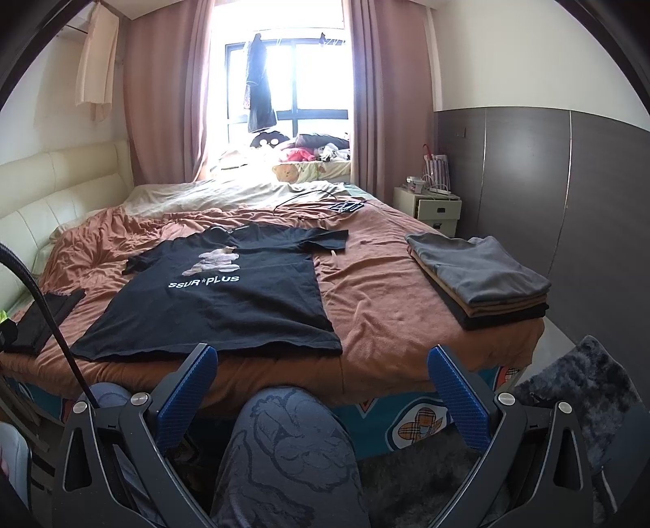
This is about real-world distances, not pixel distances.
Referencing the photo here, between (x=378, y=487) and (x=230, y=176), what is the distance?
6.506ft

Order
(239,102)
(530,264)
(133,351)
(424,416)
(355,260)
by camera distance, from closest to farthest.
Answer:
(133,351)
(424,416)
(355,260)
(530,264)
(239,102)

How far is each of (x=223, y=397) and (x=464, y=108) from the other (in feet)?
7.387

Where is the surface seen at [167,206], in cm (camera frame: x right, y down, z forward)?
(-89.3, -39.9, 126.2)

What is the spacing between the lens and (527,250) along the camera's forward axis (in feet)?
3.889

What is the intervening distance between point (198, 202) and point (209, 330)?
3.650 ft

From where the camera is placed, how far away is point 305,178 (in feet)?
6.597

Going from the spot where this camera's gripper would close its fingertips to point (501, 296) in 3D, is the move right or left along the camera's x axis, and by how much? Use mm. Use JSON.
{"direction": "right", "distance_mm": 355}

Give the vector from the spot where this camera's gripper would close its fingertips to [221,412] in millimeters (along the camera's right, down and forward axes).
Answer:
(-171, 194, 238)

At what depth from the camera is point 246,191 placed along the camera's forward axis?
1.461 meters

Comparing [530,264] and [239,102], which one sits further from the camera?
[239,102]

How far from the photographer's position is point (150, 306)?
0.511 metres

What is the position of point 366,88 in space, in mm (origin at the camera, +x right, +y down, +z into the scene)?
(343, -1469, 1612)

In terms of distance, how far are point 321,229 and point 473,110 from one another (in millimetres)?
1618

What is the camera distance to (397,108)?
67.34 inches

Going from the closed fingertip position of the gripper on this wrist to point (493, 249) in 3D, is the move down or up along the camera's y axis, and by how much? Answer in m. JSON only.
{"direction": "up", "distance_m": 0.110}

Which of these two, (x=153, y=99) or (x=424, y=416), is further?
(x=153, y=99)

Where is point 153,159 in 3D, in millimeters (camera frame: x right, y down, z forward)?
(-1378, -956, 1613)

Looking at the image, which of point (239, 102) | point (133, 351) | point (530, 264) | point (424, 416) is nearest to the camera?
point (133, 351)

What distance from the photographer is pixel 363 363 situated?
402 mm

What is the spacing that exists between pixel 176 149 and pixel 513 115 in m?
2.429

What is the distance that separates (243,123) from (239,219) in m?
2.025

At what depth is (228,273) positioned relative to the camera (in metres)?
0.641

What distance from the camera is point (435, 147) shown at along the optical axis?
1.897 meters

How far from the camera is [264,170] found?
1.964 metres

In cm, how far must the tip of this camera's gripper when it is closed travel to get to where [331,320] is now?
36.7

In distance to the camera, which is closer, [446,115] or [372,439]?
[372,439]
